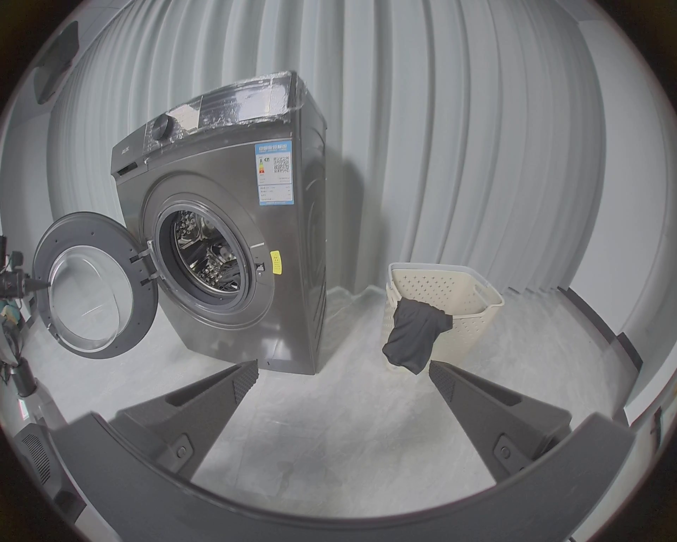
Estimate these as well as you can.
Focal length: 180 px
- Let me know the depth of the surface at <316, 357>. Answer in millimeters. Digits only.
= 625
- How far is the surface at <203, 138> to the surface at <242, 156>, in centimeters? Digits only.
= 9.5
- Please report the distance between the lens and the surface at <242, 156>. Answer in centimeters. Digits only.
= 26.7
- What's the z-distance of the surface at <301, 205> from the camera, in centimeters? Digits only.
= 33.1
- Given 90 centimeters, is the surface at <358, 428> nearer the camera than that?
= yes
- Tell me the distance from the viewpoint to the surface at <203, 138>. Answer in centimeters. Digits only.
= 24.3
